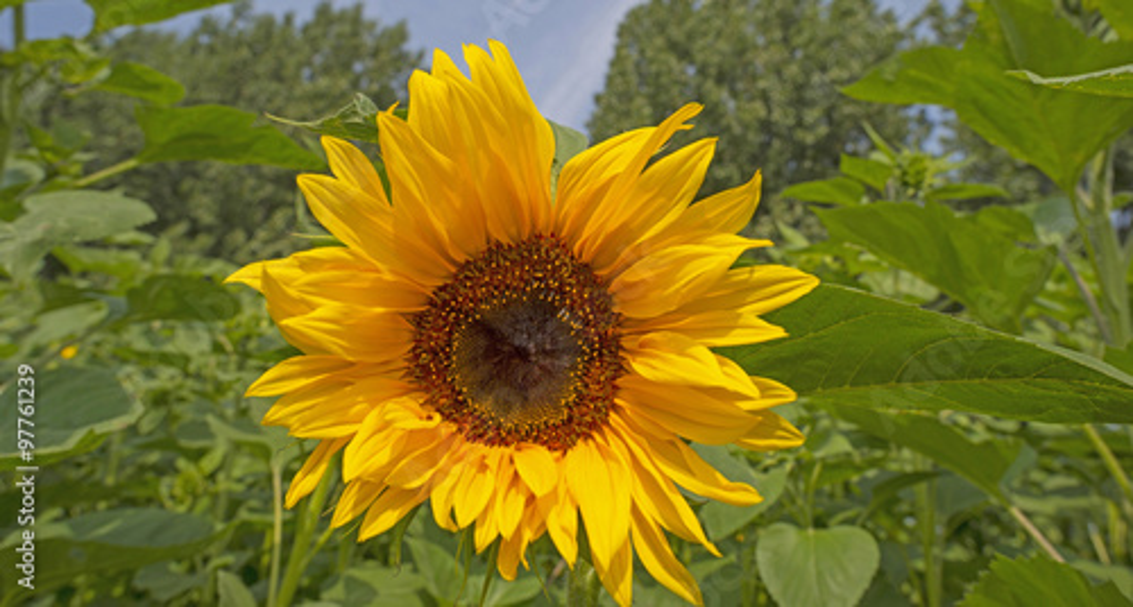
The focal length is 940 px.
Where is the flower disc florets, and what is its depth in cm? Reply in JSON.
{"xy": [520, 347], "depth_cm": 41.3}
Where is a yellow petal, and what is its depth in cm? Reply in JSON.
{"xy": [313, 469], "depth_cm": 35.8}
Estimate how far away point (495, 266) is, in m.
0.41
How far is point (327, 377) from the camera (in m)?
0.37
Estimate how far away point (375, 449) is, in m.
0.35
